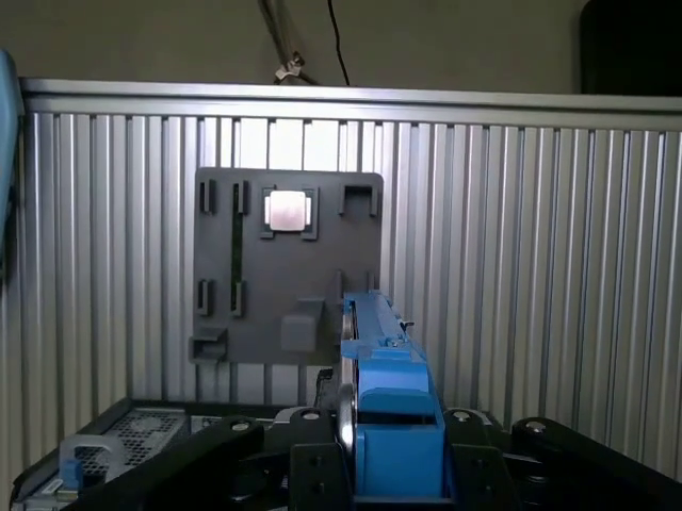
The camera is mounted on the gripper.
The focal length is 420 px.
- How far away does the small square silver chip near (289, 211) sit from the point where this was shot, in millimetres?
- roughly 446 mm
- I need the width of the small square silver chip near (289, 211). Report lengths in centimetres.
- roughly 4.3 cm
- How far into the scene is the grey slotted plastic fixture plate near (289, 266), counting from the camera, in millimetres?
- roughly 461 mm
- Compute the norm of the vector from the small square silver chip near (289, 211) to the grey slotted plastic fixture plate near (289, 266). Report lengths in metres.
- roughly 0.061 m
